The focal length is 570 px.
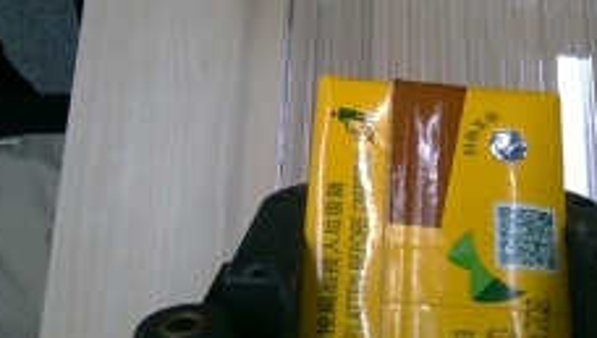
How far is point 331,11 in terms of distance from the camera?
311mm

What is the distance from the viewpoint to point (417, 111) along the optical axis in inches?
3.14

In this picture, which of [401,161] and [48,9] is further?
[48,9]

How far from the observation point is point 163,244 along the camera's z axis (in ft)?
0.935

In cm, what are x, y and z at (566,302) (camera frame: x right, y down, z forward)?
(3.6, 1.8, 7.3)

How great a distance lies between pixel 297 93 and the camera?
0.300 metres

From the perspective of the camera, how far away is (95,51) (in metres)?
0.317

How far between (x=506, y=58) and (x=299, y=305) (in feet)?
0.840

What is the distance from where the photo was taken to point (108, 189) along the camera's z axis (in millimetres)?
296

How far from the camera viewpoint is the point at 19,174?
0.397 m

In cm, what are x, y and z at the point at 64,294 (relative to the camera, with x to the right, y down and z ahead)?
(-11.0, 6.0, 28.4)

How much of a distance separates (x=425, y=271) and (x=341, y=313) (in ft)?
0.041

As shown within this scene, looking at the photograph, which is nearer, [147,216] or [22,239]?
[147,216]

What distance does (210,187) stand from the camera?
29.1 cm

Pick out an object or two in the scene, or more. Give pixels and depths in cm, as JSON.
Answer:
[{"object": "yellow drink carton", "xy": [430, 292], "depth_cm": 7.3}]

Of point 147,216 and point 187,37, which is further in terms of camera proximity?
point 187,37

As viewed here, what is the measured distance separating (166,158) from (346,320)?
0.235m

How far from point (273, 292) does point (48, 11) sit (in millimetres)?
1130
